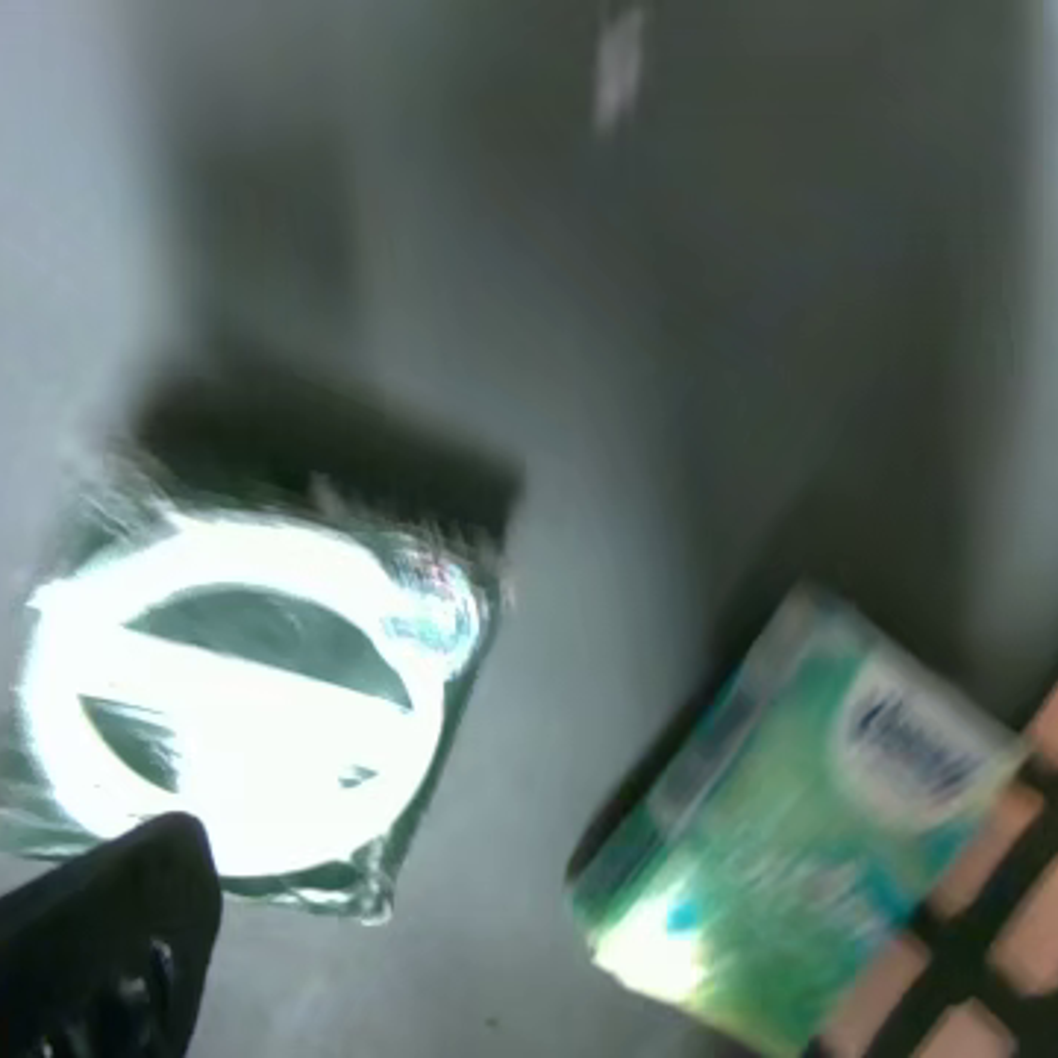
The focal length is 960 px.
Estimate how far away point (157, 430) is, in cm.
15.2
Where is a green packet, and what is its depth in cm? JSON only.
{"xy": [800, 824], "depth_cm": 17.0}
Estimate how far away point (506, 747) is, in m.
0.179
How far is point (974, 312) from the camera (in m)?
0.190
